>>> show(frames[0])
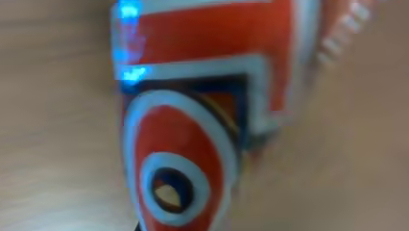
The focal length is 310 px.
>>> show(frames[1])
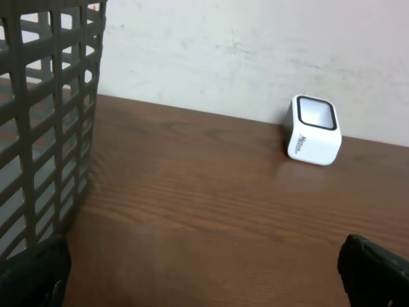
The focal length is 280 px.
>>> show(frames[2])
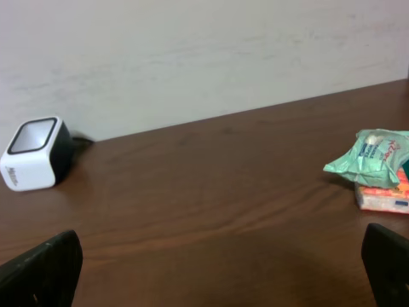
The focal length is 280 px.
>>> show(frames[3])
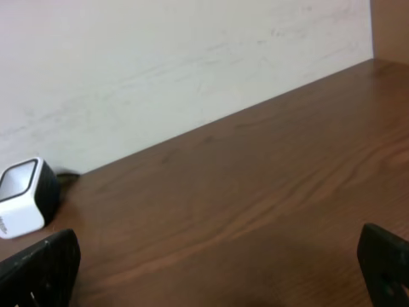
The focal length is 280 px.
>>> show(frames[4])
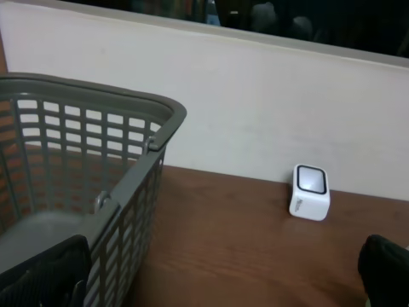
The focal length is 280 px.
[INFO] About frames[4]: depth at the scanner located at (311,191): 0.625 m.
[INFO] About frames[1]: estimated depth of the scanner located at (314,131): 0.473 m.
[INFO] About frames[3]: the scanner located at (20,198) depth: 0.452 m.
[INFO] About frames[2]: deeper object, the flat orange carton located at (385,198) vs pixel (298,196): Pixel (298,196).
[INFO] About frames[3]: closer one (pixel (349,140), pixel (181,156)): Pixel (349,140).
